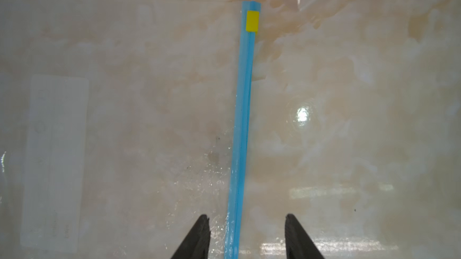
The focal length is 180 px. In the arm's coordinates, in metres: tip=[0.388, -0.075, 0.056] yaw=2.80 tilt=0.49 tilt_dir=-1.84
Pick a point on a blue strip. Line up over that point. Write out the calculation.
Blue strip: at (247, 38)
Spot straight below the gripper: (250, 194)
Gap right in the image ~ -0.002 m
Gap up in the image ~ 0.114 m
Image right, in the arm's axes = (cos(yaw), sin(yaw)) = (cos(2.80), sin(2.80)) = (-0.942, 0.335)
Image up, in the arm's axes = (-sin(yaw), cos(yaw)) = (-0.335, -0.942)
Move = gap right * image right + gap up * image up = -0.002 * (-0.942, 0.335) + 0.114 * (-0.335, -0.942) = (-0.036, -0.108) m
Goal = tip + move = (0.388, -0.075) + (-0.036, -0.108) = (0.352, -0.183) m
Distance to move = sqrt((-0.036)**2 + (-0.108)**2) = 0.114 m
Lined up before the move (within 0.02 m)? 0.114 >= 0.02, so no
